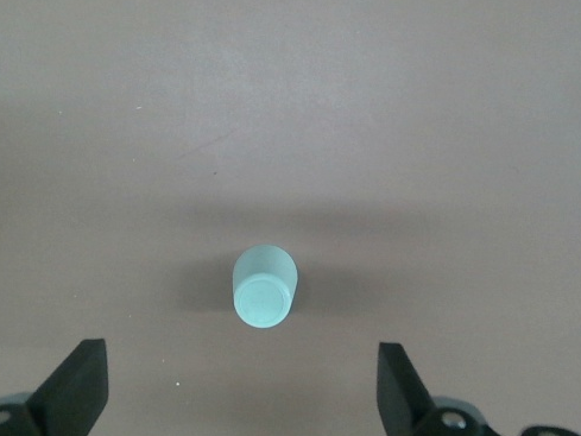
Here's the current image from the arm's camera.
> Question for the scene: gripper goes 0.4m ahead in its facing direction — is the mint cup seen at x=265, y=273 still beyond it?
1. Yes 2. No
2
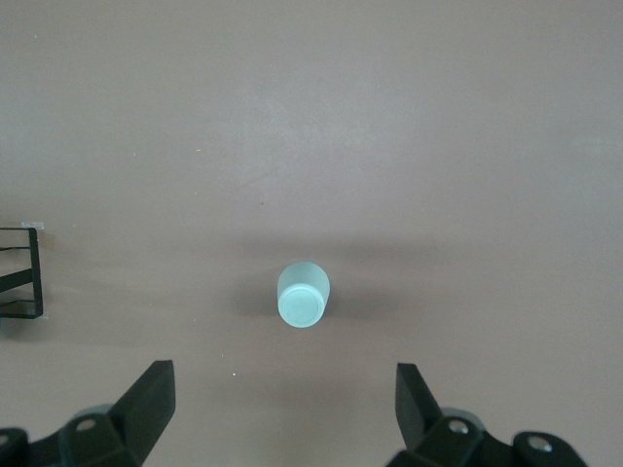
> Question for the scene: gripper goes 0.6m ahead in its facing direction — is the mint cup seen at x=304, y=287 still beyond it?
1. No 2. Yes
1
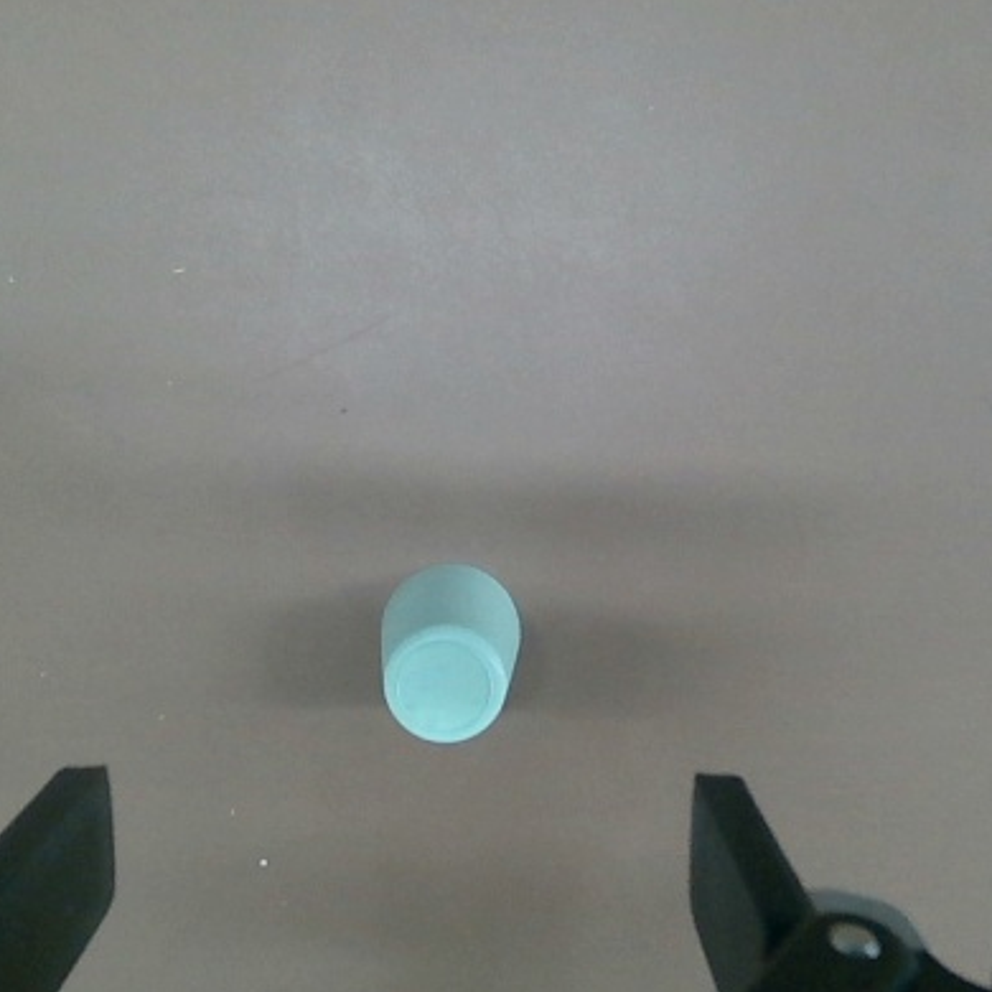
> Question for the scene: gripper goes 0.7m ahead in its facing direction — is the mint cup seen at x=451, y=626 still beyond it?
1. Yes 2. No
2
